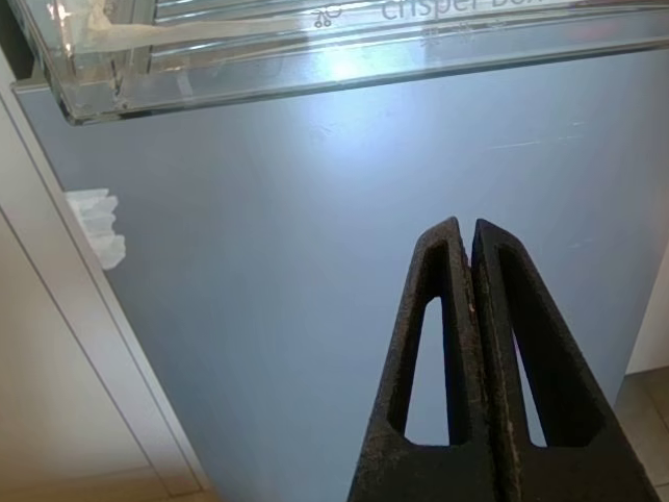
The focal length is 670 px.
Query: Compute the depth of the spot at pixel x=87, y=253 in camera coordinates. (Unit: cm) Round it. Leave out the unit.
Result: 77
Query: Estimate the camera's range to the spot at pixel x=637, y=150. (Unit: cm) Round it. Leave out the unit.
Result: 65
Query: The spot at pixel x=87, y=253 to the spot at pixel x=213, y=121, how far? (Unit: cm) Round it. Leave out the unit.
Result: 28
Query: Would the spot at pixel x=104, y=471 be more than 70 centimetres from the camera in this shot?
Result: yes
